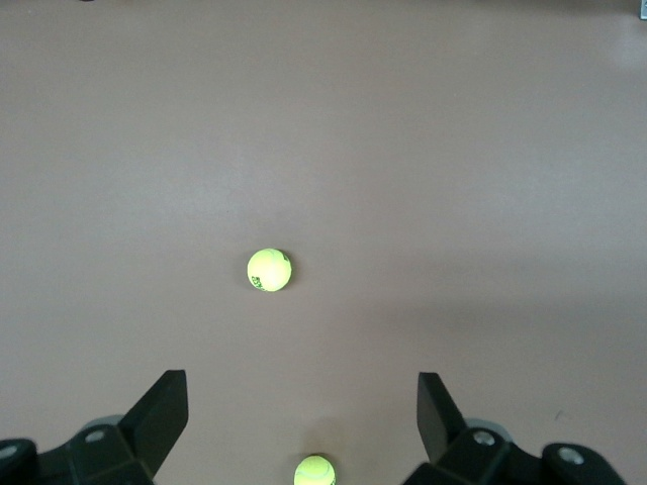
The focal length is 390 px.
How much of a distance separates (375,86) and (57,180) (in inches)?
21.61

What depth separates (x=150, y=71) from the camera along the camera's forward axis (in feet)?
2.075

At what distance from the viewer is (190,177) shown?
0.643m

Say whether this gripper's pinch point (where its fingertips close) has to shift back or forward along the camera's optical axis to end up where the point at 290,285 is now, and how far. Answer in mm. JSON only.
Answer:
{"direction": "forward", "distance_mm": 489}

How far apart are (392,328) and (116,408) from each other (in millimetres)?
498

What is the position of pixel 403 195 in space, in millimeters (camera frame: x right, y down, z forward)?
(126, -84, 638)

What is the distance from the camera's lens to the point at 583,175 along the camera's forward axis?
62.9 centimetres

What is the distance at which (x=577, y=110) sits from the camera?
2.041 ft

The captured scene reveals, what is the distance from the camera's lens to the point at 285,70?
627 millimetres

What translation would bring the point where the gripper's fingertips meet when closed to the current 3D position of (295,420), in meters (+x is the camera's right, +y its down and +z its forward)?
(-0.043, 0.237, 0.506)

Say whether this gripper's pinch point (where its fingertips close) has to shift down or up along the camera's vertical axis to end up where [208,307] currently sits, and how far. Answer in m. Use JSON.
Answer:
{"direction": "down", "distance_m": 0.040}

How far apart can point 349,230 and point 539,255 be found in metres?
0.315

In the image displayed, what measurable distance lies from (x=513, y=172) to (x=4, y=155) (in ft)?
2.753

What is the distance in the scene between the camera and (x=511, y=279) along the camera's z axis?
2.112 ft

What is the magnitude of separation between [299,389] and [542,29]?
27.75 inches

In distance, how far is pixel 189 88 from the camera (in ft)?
2.077

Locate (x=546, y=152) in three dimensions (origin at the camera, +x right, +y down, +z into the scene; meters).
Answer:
(0.355, -0.153, 0.628)

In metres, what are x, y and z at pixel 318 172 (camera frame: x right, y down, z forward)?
(-0.013, -0.121, 0.638)

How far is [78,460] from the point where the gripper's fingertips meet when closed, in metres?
0.083

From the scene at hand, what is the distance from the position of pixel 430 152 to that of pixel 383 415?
449 mm

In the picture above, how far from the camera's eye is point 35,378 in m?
0.674

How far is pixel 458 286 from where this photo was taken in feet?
2.122
